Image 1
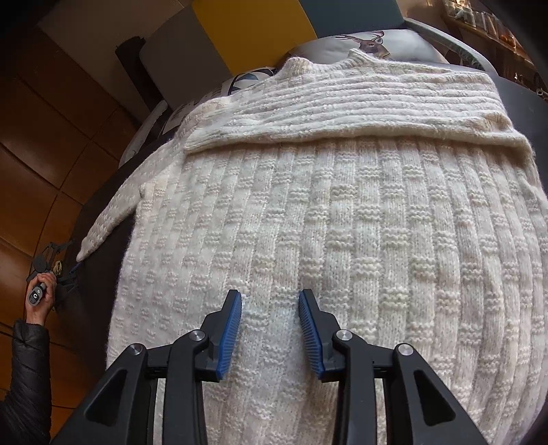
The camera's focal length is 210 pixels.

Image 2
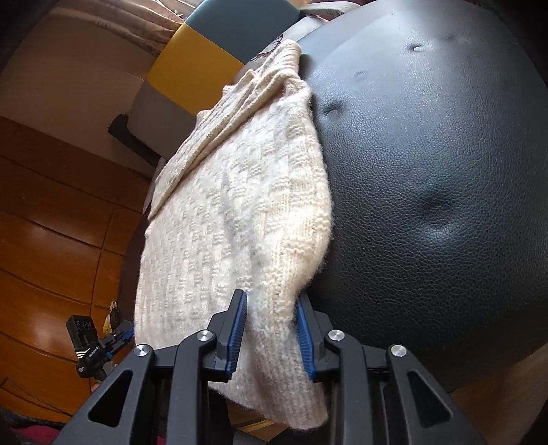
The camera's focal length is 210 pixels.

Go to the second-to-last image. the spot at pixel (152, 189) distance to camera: 0.238 meters
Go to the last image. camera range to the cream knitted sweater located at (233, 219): 0.196 meters
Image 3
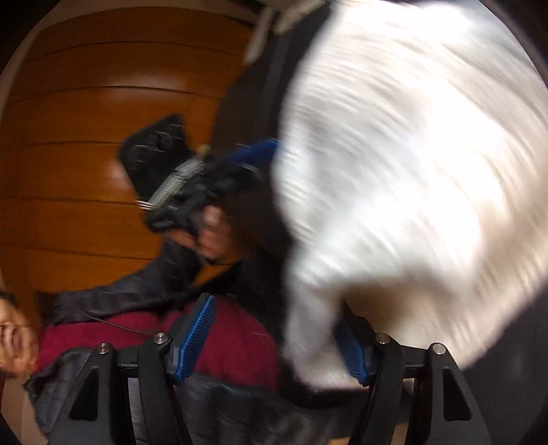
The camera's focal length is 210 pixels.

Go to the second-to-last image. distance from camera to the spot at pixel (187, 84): 0.758 meters
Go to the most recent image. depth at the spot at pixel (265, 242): 0.323 meters
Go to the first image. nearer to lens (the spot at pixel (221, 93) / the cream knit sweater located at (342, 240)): the cream knit sweater located at (342, 240)
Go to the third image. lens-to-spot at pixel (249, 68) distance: 0.517 meters
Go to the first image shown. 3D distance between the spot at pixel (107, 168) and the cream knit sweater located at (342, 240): 1.437 meters
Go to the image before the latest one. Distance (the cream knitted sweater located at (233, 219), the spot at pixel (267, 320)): 0.108 meters
